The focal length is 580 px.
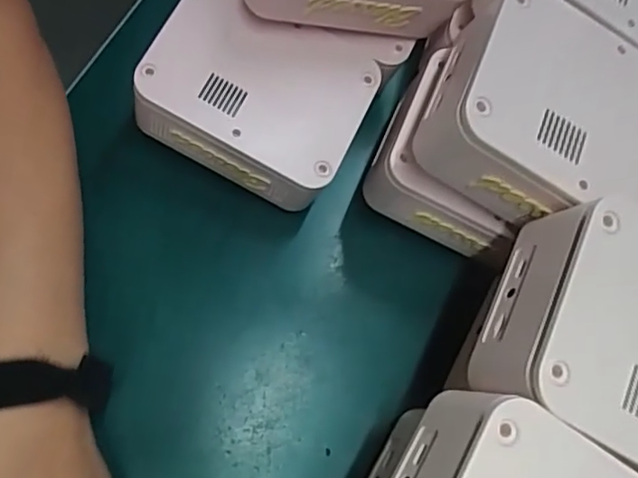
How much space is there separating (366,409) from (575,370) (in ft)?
0.425

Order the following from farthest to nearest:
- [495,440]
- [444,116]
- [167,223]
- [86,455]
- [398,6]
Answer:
[167,223] → [398,6] → [444,116] → [86,455] → [495,440]

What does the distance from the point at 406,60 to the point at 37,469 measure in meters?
0.304

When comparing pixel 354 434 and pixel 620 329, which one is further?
pixel 354 434

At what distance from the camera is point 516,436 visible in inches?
8.78

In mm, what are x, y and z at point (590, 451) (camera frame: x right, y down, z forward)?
(99, 79, 234)

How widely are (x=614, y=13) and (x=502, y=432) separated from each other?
22.1 cm

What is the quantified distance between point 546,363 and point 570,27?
17.0 cm

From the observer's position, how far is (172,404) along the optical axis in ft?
1.083

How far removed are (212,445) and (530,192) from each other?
0.210m

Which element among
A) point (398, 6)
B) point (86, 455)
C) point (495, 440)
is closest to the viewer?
point (495, 440)

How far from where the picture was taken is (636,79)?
0.322 meters

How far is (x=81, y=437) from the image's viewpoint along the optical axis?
9.78 inches

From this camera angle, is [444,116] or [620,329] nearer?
[620,329]

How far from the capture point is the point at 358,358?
0.349 meters

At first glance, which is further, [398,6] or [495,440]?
[398,6]

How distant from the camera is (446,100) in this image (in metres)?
0.308

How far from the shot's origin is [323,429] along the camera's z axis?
33.0 cm

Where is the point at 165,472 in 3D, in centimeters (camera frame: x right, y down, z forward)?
(-8.5, 13.0, 31.2)

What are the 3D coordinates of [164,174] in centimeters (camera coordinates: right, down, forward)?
(-10.1, -4.2, 36.9)

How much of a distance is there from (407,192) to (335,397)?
0.123m

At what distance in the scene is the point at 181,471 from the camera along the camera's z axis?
0.313 metres

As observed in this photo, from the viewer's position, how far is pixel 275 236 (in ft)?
1.209
